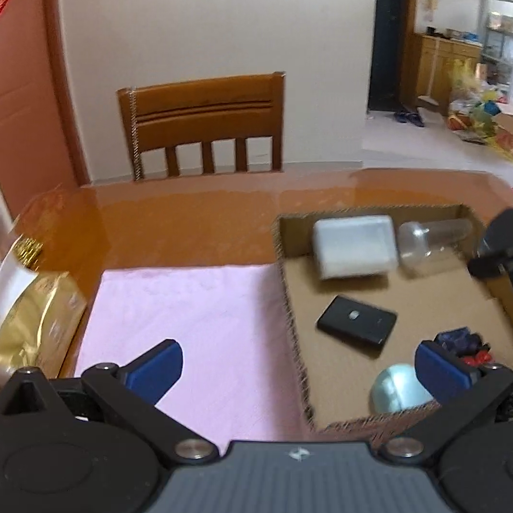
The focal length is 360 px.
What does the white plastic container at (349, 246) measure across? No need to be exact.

63 mm.

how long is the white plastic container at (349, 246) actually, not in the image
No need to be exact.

88 mm.

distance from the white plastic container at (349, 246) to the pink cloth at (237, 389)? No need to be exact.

183 mm.

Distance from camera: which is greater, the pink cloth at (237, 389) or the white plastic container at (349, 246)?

The white plastic container.

